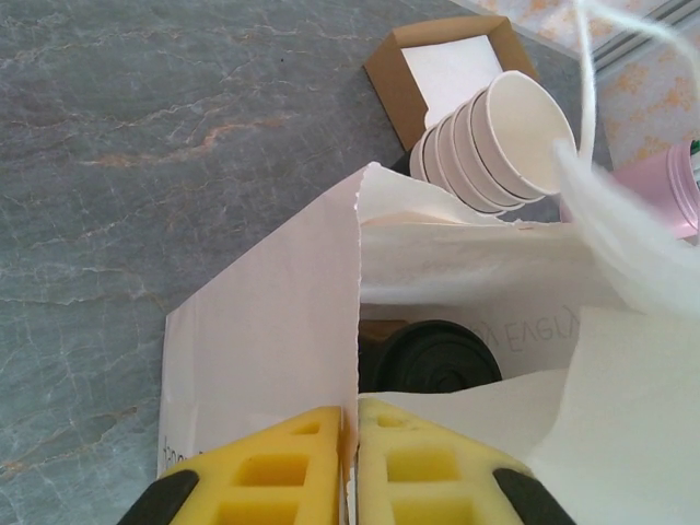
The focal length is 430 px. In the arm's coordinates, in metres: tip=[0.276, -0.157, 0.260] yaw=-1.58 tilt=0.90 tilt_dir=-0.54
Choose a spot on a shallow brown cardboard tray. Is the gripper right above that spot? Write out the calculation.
Shallow brown cardboard tray: pixel (394, 92)
Spot straight below the gripper: (168, 402)
Offset right in the picture ≈ 0.188 m
Offset up in the picture ≈ 0.307 m
Picture right, in the arm's axes = (cos(yaw), sin(yaw)) = (cos(-1.58), sin(-1.58)) = (-0.009, -1.000)
Picture up, in the arm's axes = (-sin(yaw), cos(yaw)) = (1.000, -0.009)
Move = offset right × picture right + offset up × picture up = 0.188 × (-0.009, -1.000) + 0.307 × (1.000, -0.009) = (0.305, -0.191) m
New position = tip + move = (0.276, -0.157) + (0.305, -0.191) = (0.581, -0.348) m
Length of the move = √(0.305² + (-0.191)²) = 0.360 m
Lined up (within 0.02 m)? 0.360 ≥ 0.02, so no
